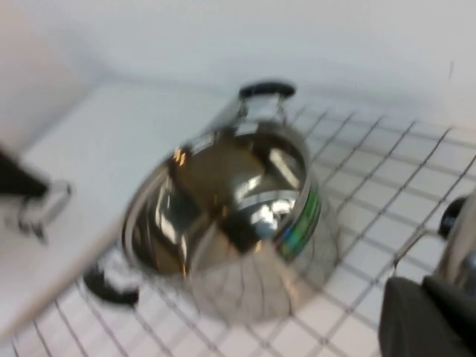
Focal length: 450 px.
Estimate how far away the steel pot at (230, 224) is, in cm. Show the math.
Actual size ~ 24.2 cm
Opposite edges: (182, 145), (315, 291)
Size in pixels = sqrt((315 - 182)**2 + (291 - 145)**2) = 197 px
Distance from the camera = focal length * actual size / size in pixels = 450 * 24.2 / 197 = 55.3 cm
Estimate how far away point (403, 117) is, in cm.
61.0
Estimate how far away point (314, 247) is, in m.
0.45
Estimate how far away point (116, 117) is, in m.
1.14
